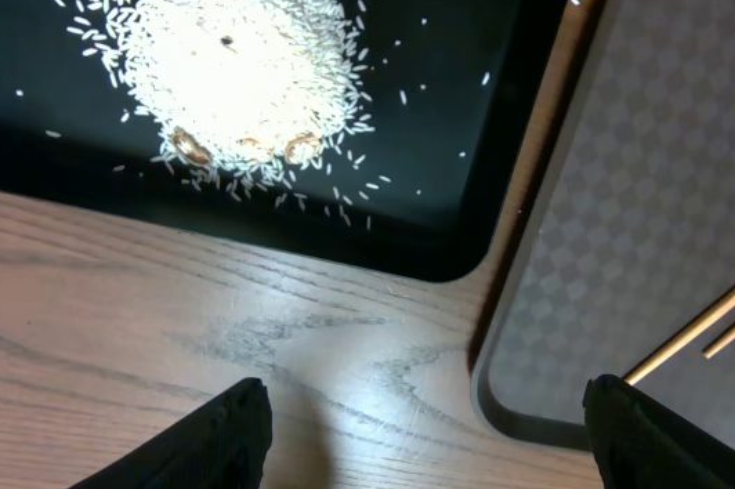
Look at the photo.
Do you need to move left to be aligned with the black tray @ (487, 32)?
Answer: Nope.
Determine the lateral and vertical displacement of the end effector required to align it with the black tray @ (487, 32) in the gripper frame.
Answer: 0.032 m to the right / 0.068 m up.
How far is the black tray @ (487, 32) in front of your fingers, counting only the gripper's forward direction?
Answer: Approx. 0.184 m.
